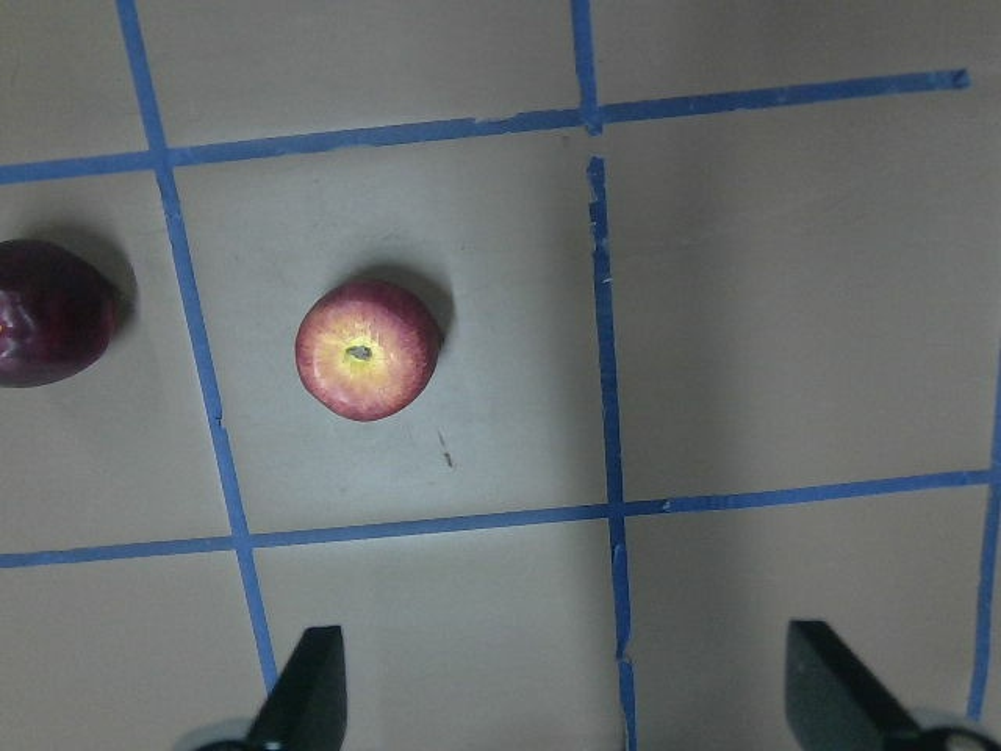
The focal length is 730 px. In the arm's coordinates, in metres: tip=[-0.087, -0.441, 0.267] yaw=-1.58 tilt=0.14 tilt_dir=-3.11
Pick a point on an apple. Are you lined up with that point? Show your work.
Apple: at (369, 337)
Going straight down, the gripper lands at: (525, 357)
Offset right in the picture ≈ -0.080 m
Offset up in the picture ≈ 0.026 m
Picture right, in the arm's axes = (cos(yaw), sin(yaw)) = (cos(-1.58), sin(-1.58)) = (-0.009, -1.000)
Picture up, in the arm's axes = (-sin(yaw), cos(yaw)) = (1.000, -0.009)
Move = offset right × picture right + offset up × picture up = -0.080 × (-0.009, -1.000) + 0.026 × (1.000, -0.009) = (0.027, 0.080) m
New position = tip + move = (-0.087, -0.441) + (0.027, 0.080) = (-0.060, -0.361) m
Distance to move = √(0.027² + 0.080²) = 0.084 m
Lined up (within 0.02 m)? 0.084 ≥ 0.02, so no
